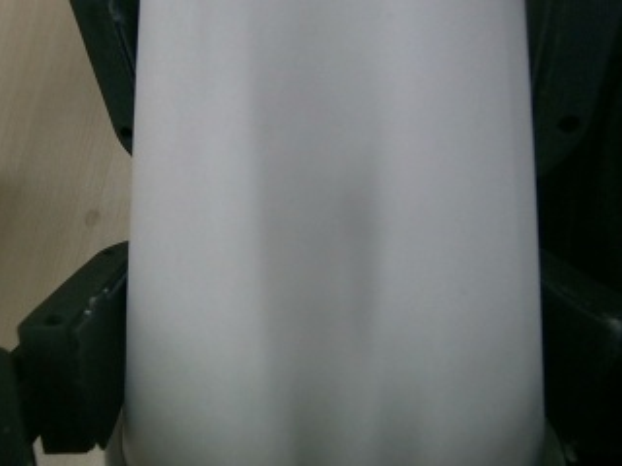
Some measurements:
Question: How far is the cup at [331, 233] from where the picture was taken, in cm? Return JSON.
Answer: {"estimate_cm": 5.3}

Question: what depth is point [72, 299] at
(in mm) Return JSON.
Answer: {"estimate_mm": 65}

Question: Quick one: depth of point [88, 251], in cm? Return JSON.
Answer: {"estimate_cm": 14.4}

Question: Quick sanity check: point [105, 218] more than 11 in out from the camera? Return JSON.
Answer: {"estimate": false}

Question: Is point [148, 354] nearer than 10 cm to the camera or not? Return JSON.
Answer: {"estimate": true}

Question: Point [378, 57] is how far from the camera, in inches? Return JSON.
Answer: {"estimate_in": 2.0}

